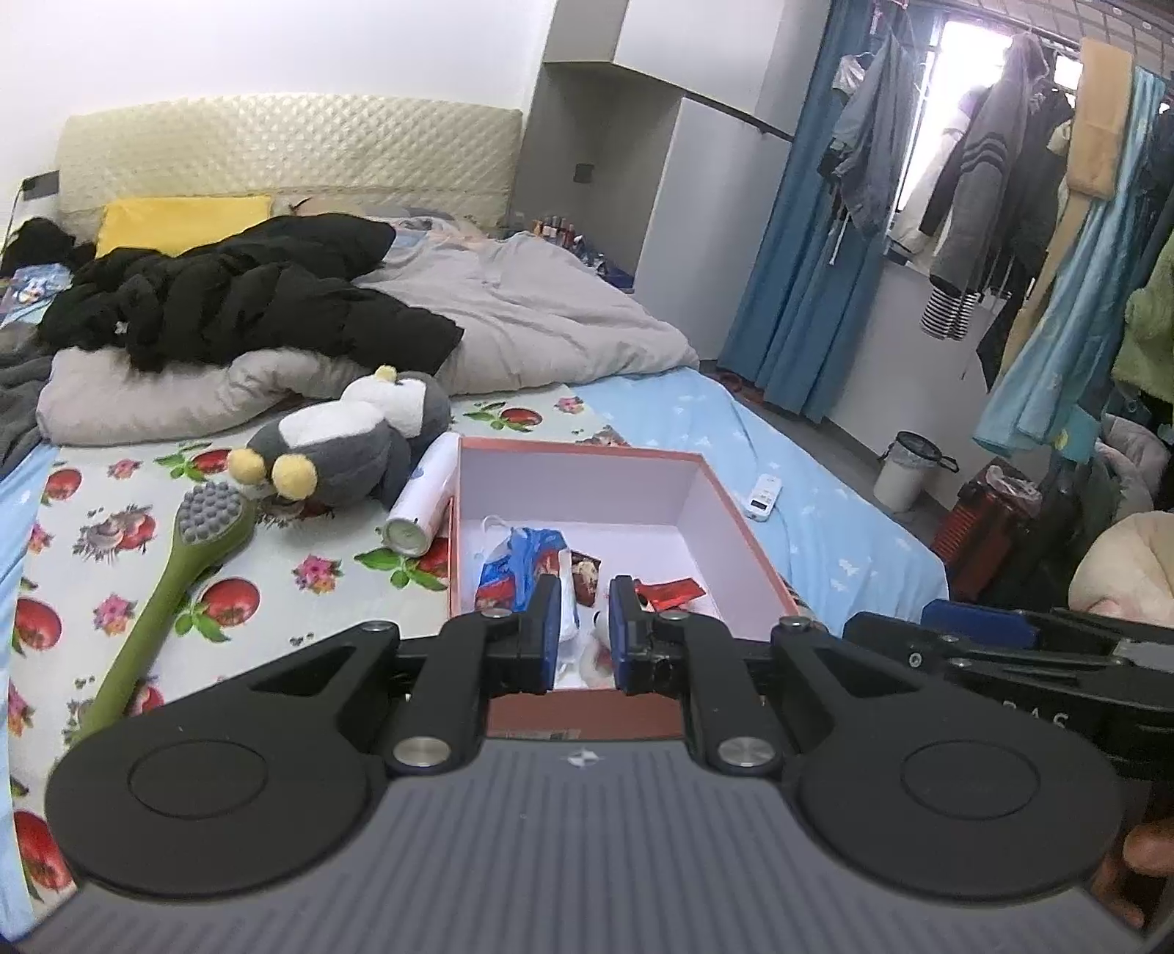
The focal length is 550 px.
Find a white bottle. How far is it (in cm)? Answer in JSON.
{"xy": [423, 507], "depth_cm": 61.1}
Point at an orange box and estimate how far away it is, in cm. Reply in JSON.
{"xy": [580, 478], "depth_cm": 68.1}
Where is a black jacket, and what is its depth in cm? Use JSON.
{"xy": [243, 294], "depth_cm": 72.7}
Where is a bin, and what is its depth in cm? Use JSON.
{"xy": [907, 470], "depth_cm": 202.7}
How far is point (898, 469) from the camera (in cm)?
205.4
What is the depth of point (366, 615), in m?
0.525
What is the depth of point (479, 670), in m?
0.082
